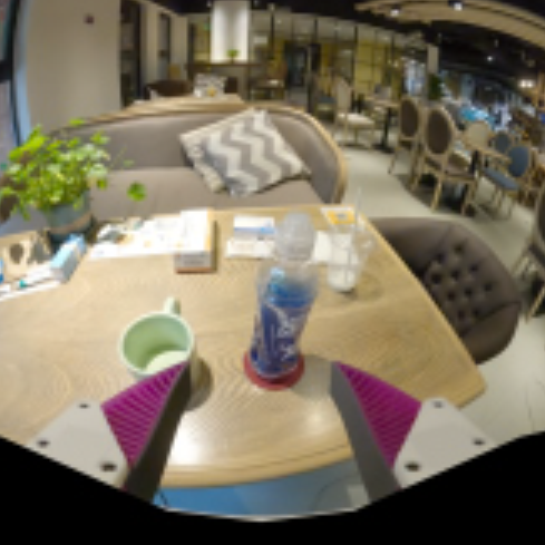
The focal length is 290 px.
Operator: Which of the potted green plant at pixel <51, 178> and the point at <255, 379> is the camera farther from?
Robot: the potted green plant at pixel <51, 178>
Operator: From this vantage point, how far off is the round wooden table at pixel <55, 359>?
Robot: about 0.367 m
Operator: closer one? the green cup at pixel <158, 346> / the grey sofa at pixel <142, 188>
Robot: the green cup
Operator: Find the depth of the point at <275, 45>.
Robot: about 4.630 m
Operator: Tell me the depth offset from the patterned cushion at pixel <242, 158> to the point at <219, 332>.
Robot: about -0.818 m
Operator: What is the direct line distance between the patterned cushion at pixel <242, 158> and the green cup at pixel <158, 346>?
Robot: about 1.086 m
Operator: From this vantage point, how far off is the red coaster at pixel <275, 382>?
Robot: about 0.390 m
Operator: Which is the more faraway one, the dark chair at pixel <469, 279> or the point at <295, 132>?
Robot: the point at <295, 132>
